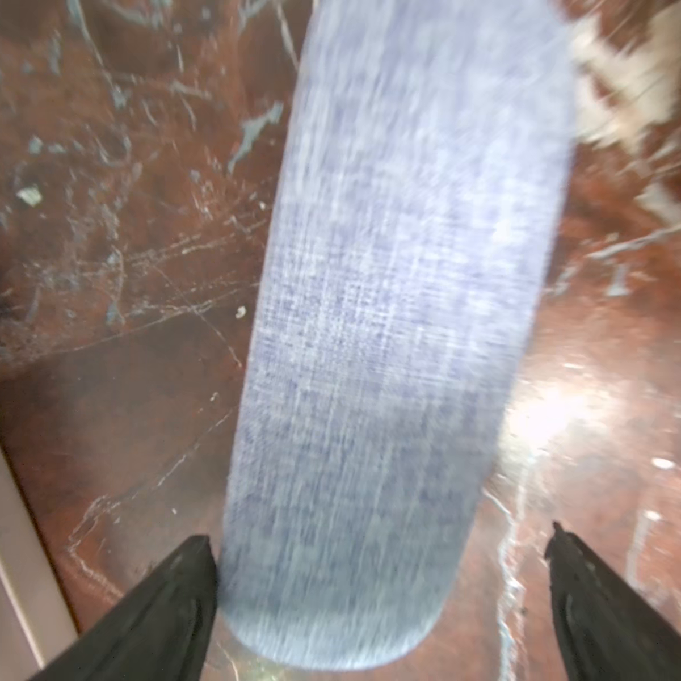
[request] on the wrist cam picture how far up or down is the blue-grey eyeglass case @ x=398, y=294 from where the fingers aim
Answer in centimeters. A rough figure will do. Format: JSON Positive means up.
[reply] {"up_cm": 6}
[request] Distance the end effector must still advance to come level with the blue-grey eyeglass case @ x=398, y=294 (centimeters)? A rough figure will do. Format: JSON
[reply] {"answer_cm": 1}
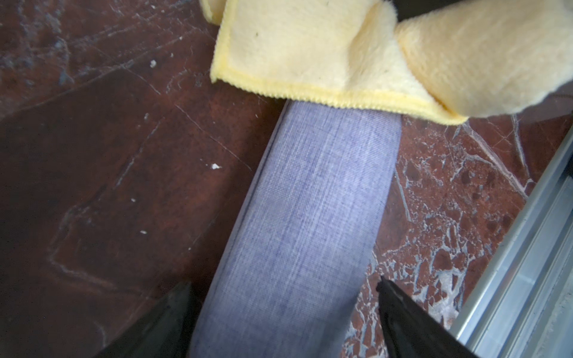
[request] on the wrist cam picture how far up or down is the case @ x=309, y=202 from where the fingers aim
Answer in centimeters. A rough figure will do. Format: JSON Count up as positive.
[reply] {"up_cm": 4}
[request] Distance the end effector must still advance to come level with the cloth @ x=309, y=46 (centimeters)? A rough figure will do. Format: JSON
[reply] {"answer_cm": 5}
